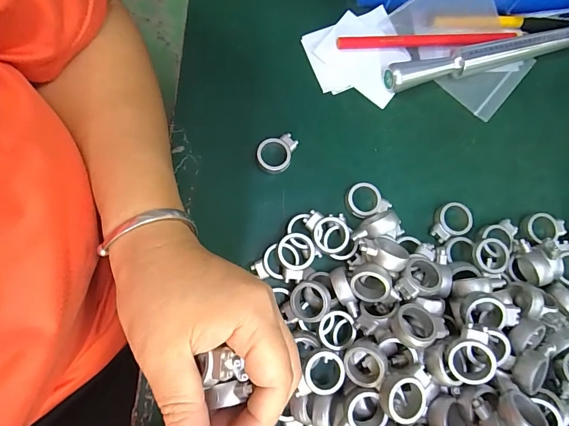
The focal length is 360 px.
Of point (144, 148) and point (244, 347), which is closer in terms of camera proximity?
point (244, 347)

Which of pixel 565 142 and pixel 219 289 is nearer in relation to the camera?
pixel 219 289

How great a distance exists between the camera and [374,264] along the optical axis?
233 millimetres

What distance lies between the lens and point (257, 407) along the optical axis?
0.532 feet

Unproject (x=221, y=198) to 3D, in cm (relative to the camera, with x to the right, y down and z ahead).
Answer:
(-4.7, -1.1, 26.8)

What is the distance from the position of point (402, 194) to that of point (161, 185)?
0.180 meters

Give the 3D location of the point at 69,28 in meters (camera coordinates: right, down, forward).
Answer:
(-0.115, -0.099, 0.193)

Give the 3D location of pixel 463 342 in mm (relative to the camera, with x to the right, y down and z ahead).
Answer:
(105, 76, 211)

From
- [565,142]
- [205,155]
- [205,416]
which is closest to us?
[205,416]

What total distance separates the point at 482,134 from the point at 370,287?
16.5 centimetres

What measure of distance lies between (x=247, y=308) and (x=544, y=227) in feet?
0.830

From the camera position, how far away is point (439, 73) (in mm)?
293

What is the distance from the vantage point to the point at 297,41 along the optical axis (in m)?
0.300

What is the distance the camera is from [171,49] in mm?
1116

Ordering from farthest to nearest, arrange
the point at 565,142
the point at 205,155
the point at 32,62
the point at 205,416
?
the point at 565,142 > the point at 205,155 > the point at 32,62 > the point at 205,416

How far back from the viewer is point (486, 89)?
306mm

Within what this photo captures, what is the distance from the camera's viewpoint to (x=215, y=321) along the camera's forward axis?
0.531ft

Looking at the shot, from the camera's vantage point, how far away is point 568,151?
0.991 ft

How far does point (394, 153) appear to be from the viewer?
28.7cm

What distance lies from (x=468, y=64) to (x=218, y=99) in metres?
0.202

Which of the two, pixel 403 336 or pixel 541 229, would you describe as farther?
pixel 541 229

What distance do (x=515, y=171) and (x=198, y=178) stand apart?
0.256 meters

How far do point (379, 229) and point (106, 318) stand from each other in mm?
236
